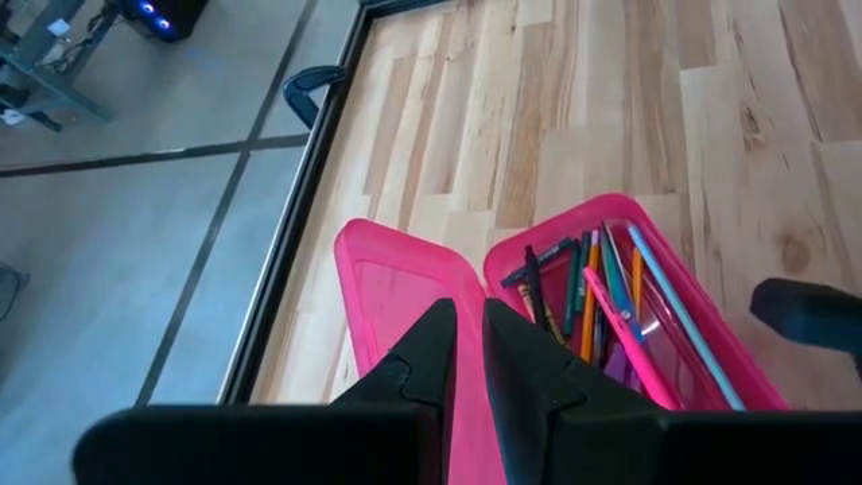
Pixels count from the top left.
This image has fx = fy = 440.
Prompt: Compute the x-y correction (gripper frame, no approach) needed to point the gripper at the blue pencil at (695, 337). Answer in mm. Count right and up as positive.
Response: (177, -111)

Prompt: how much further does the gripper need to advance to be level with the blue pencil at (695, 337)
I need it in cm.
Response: 17.3

